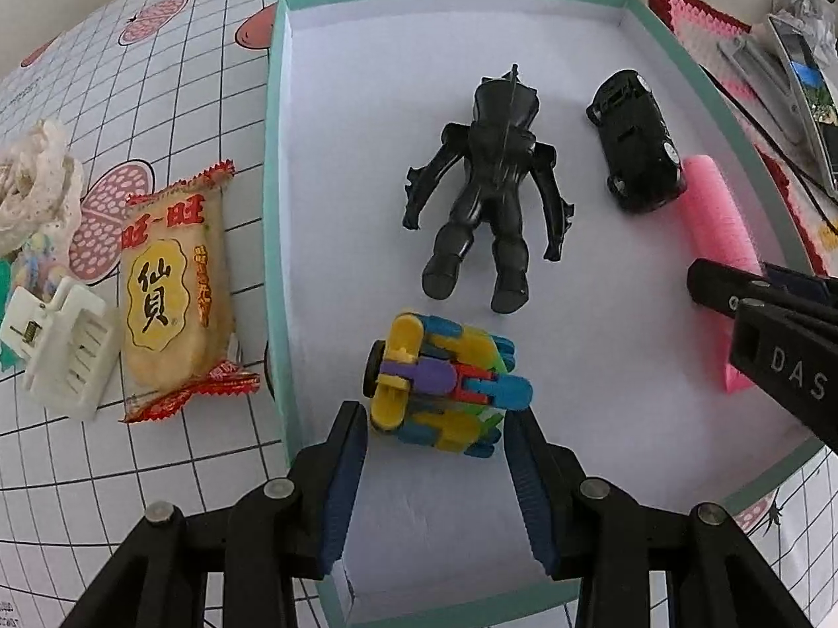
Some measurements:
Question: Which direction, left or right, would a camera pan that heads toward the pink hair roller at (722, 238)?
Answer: right

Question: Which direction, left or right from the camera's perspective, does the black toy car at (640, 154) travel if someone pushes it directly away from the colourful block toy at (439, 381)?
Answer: right

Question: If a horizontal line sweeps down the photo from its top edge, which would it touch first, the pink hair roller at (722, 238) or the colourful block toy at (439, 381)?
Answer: the pink hair roller

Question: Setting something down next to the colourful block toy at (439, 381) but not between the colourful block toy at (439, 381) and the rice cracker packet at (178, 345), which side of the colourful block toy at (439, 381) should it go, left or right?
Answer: right

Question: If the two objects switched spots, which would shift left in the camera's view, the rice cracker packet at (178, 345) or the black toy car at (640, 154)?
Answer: the black toy car

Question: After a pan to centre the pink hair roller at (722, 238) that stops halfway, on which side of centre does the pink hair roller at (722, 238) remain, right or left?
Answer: right

